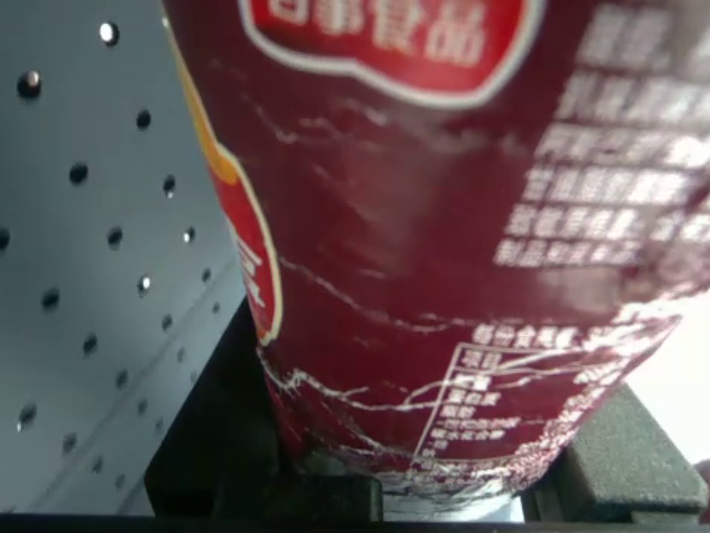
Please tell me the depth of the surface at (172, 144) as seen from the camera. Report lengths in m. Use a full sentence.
The camera's distance to the surface at (172, 144) comes out to 0.141 m.
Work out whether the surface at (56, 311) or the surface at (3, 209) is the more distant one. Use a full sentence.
Comparing the surface at (56, 311) with the surface at (3, 209), the object at greater depth is the surface at (56, 311).
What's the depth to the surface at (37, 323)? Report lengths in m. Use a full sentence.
The surface at (37, 323) sits 0.120 m from the camera.
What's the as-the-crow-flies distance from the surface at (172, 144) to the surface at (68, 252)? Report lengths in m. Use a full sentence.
A string stretched from the surface at (172, 144) to the surface at (68, 252) would measure 0.042 m.
